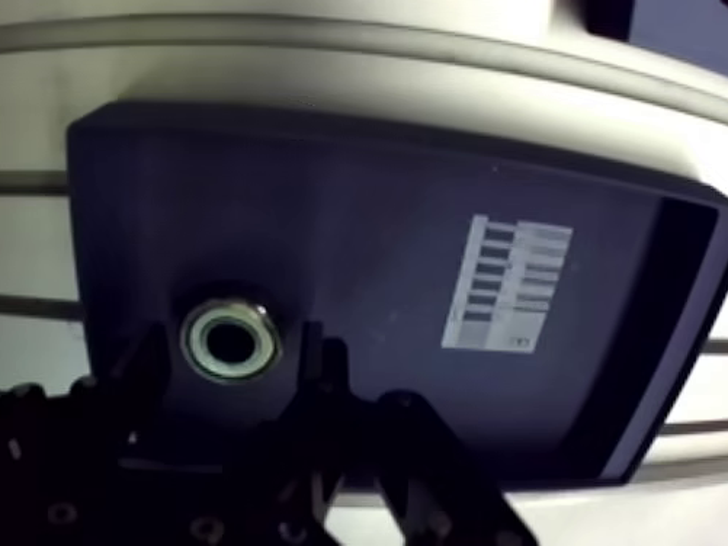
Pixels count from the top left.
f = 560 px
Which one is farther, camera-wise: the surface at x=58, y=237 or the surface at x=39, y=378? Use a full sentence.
Of the pair the surface at x=58, y=237 and the surface at x=39, y=378, the one farther out is the surface at x=39, y=378.

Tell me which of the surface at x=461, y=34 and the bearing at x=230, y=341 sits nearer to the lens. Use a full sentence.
Of the two, the surface at x=461, y=34 and the bearing at x=230, y=341, the one nearest the camera is the surface at x=461, y=34.

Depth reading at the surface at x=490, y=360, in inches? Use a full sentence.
Looking through the camera, the surface at x=490, y=360 is about 7.8 inches away.

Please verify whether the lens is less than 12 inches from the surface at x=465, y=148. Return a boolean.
True

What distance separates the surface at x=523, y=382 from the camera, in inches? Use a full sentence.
The estimated depth of the surface at x=523, y=382 from the camera is 8.1 inches.

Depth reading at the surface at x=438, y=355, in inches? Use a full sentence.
In camera coordinates, the surface at x=438, y=355 has a depth of 7.7 inches.

